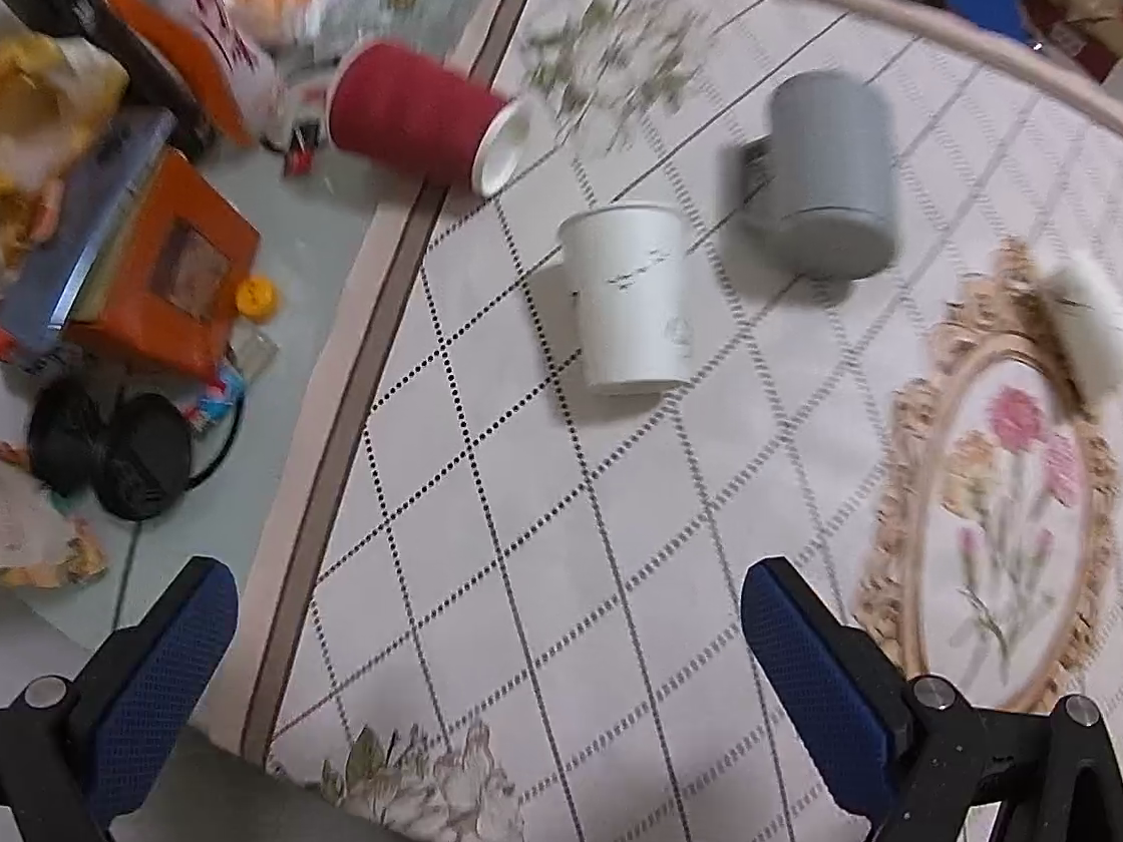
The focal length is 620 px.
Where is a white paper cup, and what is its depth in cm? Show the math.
Location: (633, 299)
Edges: (574, 301), (683, 299)
Apparent size = √((683 − 574)² + (301 − 299)²) = 109 px
Real size ≈ 5.6 cm
Distance = focal length × real size ÷ apparent size = 620 × 5.6 ÷ 109 = 31.9 cm
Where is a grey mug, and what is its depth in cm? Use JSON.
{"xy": [828, 188], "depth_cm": 27.5}
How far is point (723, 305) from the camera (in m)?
0.34
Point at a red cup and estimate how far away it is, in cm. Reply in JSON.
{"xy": [422, 118], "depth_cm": 34.2}
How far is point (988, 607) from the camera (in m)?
0.26
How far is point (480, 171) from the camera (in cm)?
35.0
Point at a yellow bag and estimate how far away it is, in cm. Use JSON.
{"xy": [1, 143], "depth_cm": 28.9}
